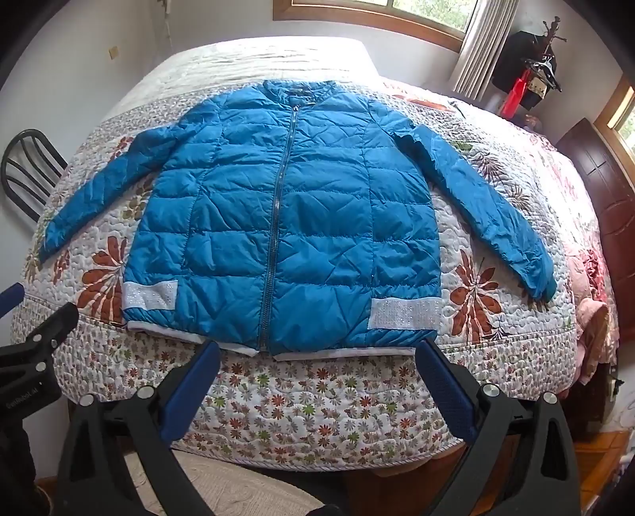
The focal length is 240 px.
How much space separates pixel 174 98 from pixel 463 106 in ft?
5.21

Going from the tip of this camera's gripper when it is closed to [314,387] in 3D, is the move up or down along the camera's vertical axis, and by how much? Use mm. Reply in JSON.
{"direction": "down", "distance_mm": 97}

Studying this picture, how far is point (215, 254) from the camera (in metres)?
0.28

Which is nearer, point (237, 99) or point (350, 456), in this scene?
point (350, 456)

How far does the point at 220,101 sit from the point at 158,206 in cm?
30.0

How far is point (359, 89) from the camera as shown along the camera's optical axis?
1.647 ft

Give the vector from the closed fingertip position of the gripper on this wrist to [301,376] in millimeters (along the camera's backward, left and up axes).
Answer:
(-130, 19, -85)

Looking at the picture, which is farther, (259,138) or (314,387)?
(259,138)

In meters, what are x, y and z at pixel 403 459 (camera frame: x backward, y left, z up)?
(-0.225, -0.109, -0.241)

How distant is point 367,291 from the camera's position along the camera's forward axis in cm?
28.3

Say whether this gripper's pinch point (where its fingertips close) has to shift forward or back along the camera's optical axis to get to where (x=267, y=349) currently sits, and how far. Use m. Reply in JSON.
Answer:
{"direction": "forward", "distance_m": 0.126}

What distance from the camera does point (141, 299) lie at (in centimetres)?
25.5

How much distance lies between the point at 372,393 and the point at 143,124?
76.8 cm

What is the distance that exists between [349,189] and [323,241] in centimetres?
9.1

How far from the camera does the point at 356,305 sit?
274 mm

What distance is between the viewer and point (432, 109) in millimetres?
539

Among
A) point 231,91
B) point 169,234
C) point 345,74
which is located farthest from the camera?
point 345,74

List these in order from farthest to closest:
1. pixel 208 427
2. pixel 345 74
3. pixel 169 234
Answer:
pixel 345 74 → pixel 169 234 → pixel 208 427

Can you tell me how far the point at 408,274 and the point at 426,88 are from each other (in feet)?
6.84

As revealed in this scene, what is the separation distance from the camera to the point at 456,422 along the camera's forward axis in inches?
2.70

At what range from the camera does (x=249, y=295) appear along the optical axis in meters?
0.27

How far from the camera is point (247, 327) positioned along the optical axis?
0.825 feet

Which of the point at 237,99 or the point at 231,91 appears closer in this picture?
the point at 237,99

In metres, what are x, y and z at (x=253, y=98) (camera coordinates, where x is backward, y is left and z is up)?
(-0.421, 0.140, 0.372)

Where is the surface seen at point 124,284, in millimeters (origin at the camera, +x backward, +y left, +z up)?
(-254, 264, -20)

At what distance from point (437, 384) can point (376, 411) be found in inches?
7.68

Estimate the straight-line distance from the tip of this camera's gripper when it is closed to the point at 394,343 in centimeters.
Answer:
16.0
